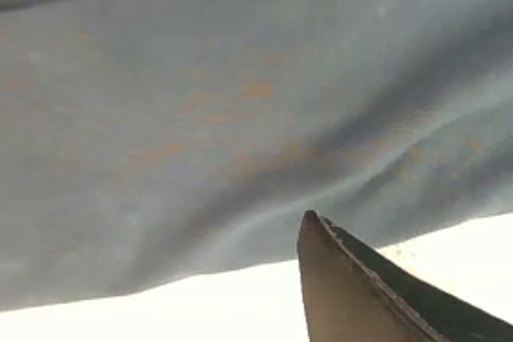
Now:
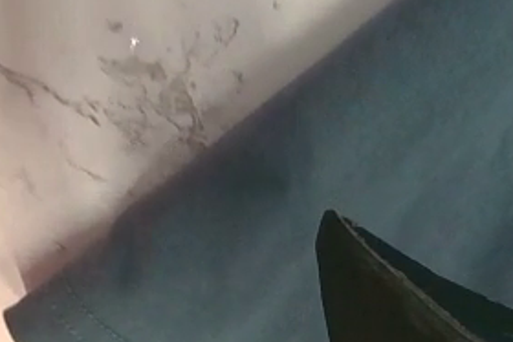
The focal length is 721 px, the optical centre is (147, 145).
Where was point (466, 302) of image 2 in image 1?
on the gripper
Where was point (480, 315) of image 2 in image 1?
on the gripper
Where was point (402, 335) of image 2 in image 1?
on the gripper
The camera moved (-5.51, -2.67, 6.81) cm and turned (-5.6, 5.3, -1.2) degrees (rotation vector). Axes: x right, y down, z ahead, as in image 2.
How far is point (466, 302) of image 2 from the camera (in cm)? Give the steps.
Same point in image 1: it moves with the camera, so can't triangulate
Depth by eye ≈ 9.7 cm
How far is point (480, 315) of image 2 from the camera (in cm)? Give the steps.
Same point in image 1: it moves with the camera, so can't triangulate
Depth by eye ≈ 9.2 cm
